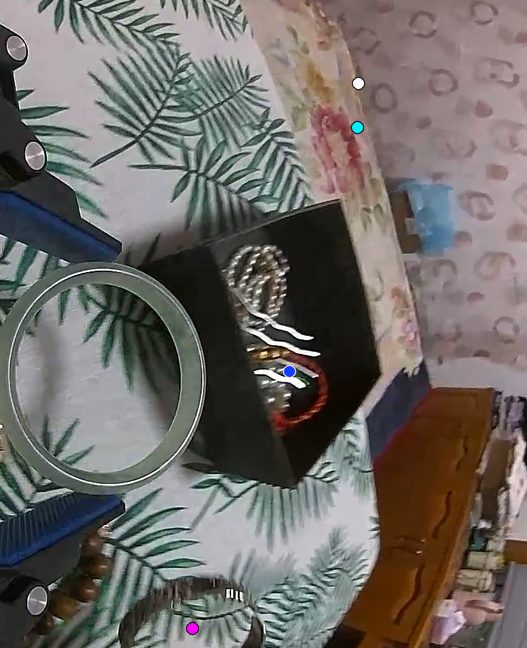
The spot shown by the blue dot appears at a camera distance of 255 millimeters.
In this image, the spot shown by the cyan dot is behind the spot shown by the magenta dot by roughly 968 millimeters.
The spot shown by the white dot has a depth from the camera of 1767 millimeters.
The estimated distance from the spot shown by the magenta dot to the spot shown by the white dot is 2199 millimeters.
